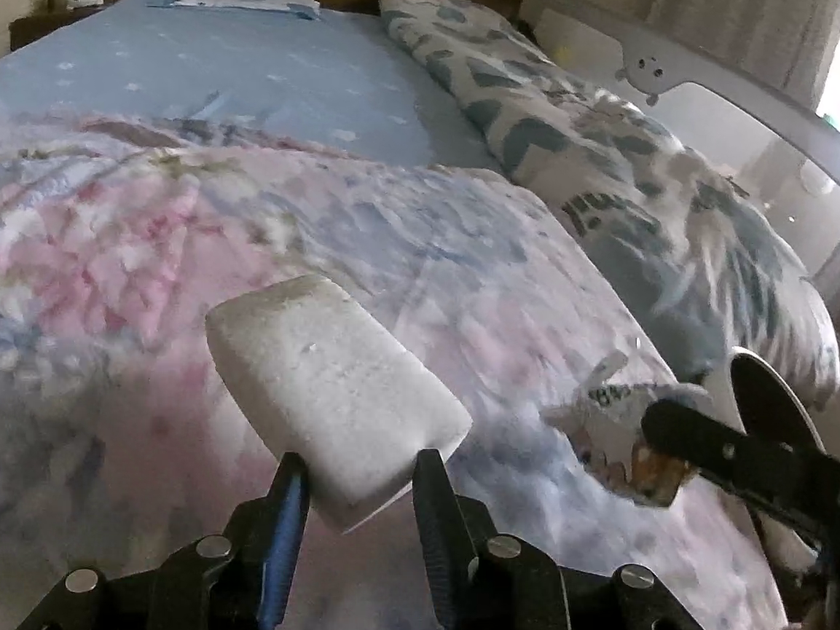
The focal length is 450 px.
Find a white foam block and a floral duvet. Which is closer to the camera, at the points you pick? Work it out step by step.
White foam block: at (335, 382), depth ≈ 12.5 cm
Floral duvet: at (14, 323), depth ≈ 17.2 cm
Comparison: 12.5 < 17.2
Answer: white foam block
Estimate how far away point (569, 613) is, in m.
0.06
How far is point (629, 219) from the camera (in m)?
0.38
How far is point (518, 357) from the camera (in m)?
0.23
